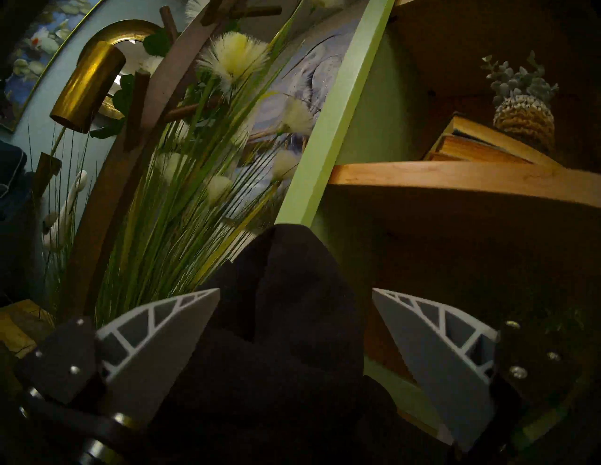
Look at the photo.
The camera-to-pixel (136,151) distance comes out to 38.9 cm.
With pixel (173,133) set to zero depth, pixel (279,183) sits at 16.5 cm.
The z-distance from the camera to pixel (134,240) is 54.3 cm.
